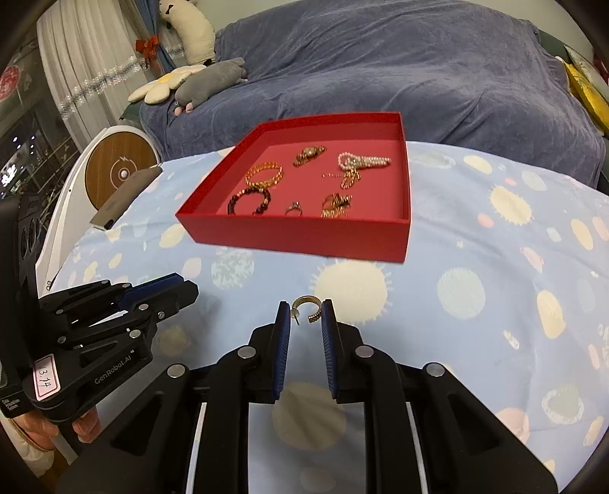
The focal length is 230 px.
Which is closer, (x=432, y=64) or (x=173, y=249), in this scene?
(x=173, y=249)

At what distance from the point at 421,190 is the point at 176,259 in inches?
12.00

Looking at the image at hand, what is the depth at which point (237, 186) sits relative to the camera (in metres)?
0.331

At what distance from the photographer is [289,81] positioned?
0.835 metres

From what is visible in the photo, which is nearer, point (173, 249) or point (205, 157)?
point (173, 249)

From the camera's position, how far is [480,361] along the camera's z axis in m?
0.120

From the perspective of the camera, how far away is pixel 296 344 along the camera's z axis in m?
0.168

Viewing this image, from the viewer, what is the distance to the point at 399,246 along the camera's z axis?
173 millimetres

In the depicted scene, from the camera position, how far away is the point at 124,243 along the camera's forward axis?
322 millimetres

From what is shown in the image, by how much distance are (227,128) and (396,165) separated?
826mm

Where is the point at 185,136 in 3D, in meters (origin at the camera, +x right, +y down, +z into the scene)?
(-0.582, -0.539, 0.943)

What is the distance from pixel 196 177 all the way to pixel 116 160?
876 mm

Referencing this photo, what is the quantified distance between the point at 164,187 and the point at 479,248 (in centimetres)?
52.7

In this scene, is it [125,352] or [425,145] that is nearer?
[125,352]

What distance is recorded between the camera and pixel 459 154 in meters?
0.276

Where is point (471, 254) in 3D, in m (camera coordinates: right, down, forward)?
(0.154, 0.007, 0.177)

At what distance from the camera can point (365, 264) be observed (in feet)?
0.658

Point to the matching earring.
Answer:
(309, 307)
